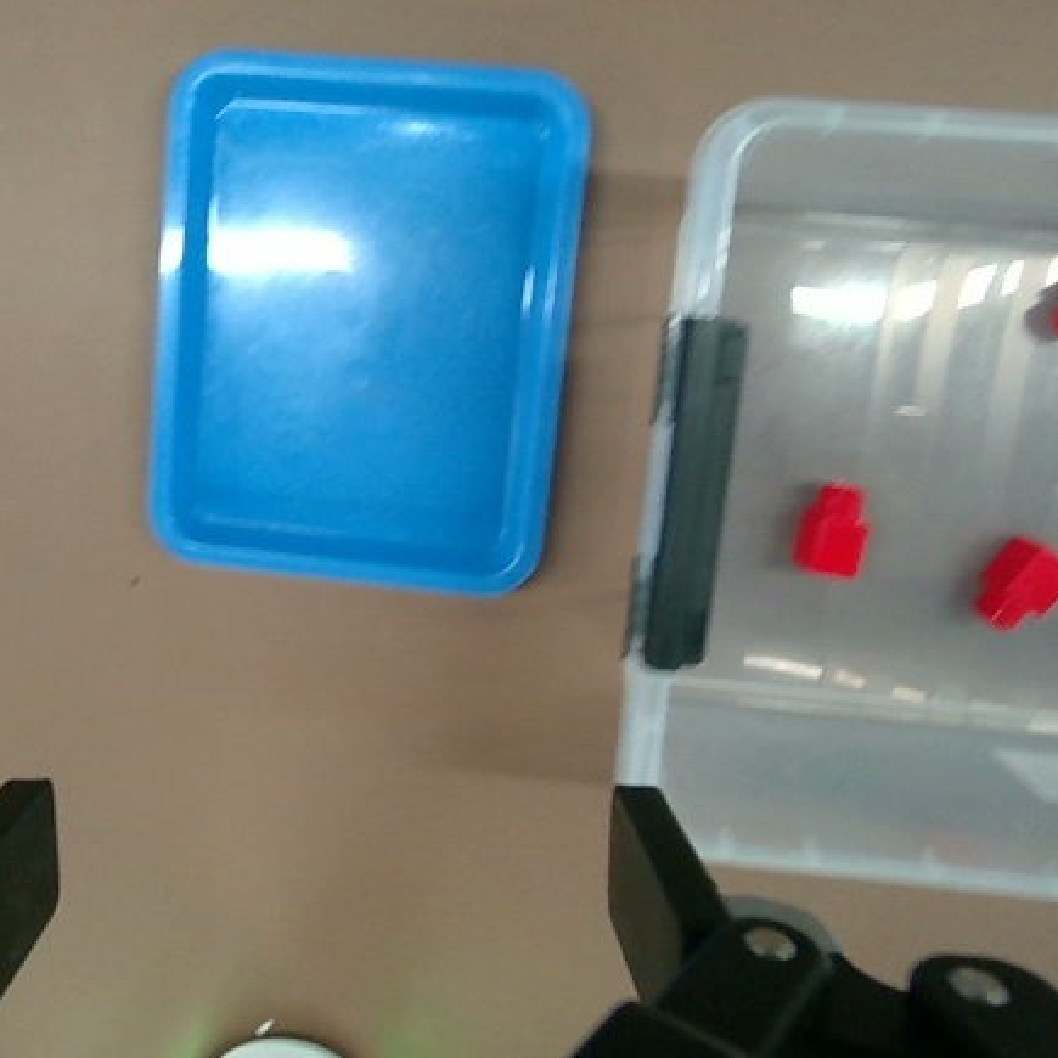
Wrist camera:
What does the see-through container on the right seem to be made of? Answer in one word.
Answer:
Plastic
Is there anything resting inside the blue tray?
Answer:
No, the blue tray is empty.
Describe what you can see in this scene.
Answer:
A shiny blue tray lies on a brown surface, next to a clear container with a dark latch on its side. A few small red pieces are inside the clear container. Black gripper parts show along the lower edge of the view, with part of a pale round object at the bottom.
Planning a pinch grasp on the tray at pixel (373, 353): how wide is it (cm)?
Answer:
26
